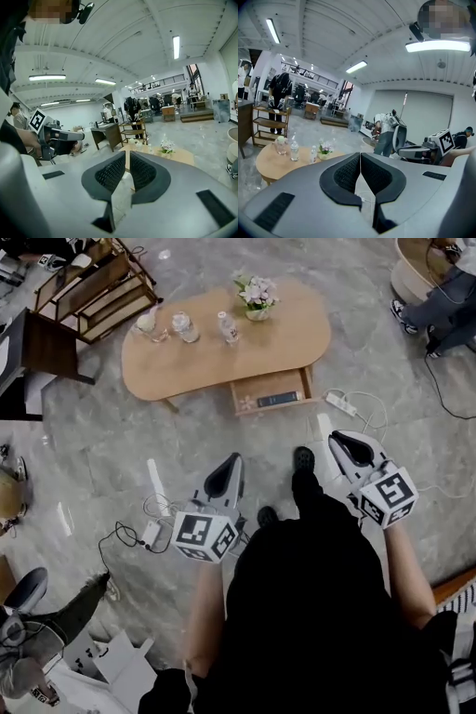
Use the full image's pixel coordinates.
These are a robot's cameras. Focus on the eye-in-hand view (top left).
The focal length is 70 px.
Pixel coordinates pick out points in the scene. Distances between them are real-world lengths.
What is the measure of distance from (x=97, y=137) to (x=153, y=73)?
3.941m

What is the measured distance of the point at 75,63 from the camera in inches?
68.19

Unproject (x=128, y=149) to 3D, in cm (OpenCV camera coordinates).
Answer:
(13.3, 48.3, 103.5)

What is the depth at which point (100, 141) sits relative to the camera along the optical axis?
7.519 feet

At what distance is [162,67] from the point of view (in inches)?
100.72

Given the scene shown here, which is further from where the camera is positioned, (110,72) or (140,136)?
(110,72)

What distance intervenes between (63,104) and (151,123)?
605.2 cm

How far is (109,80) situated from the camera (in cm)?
299.2

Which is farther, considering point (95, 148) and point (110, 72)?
point (110, 72)

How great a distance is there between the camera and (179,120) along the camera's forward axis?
260.2cm

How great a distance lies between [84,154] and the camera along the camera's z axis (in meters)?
2.086

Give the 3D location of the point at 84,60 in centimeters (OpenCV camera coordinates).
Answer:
(-113.8, -178.8, 172.1)

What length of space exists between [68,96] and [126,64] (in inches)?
155.02

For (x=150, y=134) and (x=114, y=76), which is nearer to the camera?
(x=150, y=134)

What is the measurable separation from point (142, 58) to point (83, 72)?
7.642ft

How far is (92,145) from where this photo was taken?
2624 mm

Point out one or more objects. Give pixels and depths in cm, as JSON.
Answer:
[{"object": "table", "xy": [187, 158], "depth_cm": 45.6}]

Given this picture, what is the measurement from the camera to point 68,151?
21.4 centimetres
